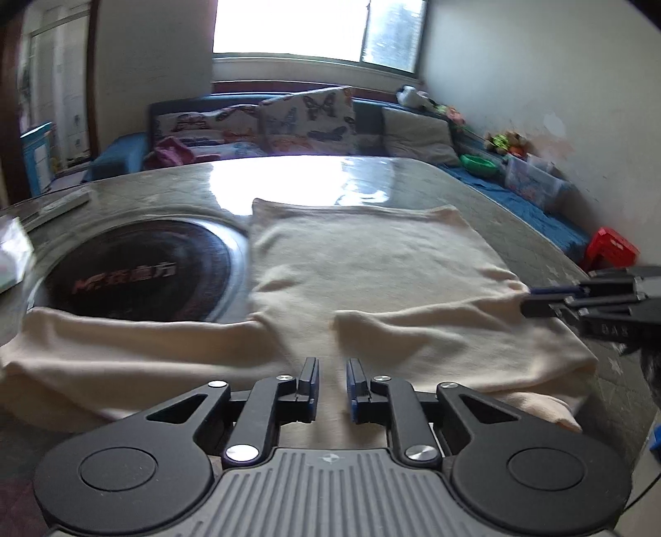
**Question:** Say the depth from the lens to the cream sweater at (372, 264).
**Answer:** About 11.5 inches

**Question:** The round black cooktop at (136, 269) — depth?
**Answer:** About 10.2 inches

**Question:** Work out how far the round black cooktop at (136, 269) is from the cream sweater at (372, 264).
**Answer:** About 9.2 inches

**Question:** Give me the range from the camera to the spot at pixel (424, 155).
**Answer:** About 76.6 inches

